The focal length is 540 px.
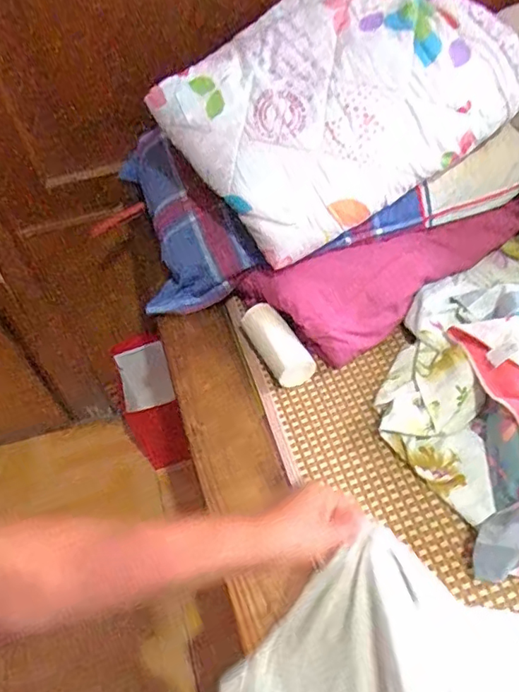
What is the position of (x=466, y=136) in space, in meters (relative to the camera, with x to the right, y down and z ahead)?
(0.287, -0.289, 0.766)

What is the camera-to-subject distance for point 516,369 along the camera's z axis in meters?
0.653

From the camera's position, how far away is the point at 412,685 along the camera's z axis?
404mm

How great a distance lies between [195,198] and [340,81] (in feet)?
0.844

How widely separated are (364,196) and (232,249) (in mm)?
203

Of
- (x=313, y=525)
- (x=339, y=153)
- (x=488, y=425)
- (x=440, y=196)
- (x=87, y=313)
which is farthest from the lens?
(x=87, y=313)

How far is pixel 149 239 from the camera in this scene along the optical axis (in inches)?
43.86

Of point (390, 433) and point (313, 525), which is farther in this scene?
point (390, 433)

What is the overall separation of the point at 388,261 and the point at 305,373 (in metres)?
0.202

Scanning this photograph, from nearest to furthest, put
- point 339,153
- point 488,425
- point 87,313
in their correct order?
point 488,425 < point 339,153 < point 87,313

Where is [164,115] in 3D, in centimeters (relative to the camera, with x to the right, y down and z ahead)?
(-13.4, -32.3, 78.8)

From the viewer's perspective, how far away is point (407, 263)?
0.794 metres

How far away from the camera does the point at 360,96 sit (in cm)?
74.2

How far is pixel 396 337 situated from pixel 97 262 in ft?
2.118

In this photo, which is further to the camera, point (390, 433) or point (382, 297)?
point (382, 297)

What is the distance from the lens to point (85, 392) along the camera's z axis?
1363 millimetres

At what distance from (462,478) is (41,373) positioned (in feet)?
3.017

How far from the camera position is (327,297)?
2.567 ft

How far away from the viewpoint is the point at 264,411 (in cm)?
74.3

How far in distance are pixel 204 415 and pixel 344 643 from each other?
1.187ft

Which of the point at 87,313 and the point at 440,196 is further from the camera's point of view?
the point at 87,313

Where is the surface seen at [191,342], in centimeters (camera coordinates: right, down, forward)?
(-10.2, -0.4, 81.7)

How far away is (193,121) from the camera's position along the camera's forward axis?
76.0 centimetres
